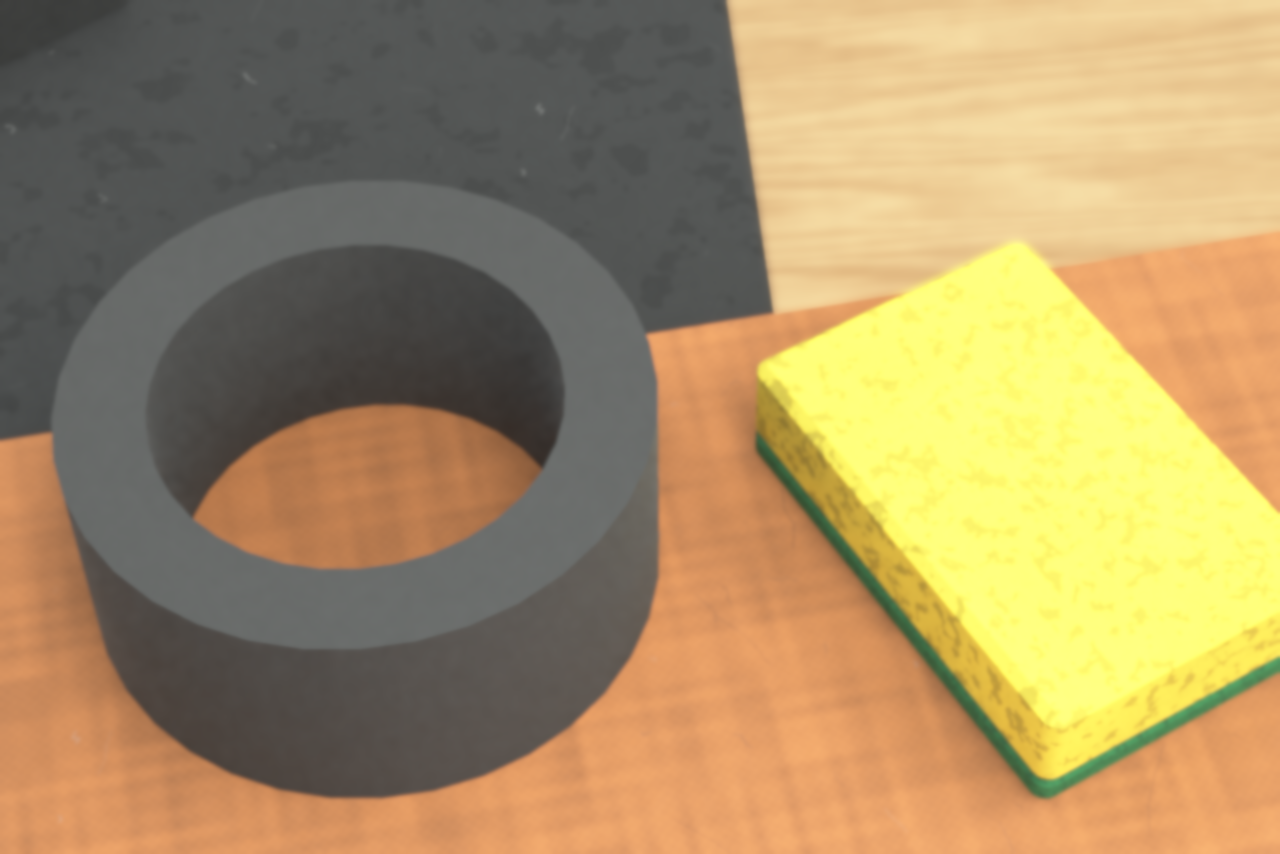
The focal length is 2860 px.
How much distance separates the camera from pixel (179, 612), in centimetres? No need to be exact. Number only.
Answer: 49
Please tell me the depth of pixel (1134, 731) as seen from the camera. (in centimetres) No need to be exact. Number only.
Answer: 52
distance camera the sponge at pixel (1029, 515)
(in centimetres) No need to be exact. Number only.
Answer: 53
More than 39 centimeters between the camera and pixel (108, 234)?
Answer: Yes.
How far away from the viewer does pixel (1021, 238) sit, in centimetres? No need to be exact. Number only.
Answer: 188
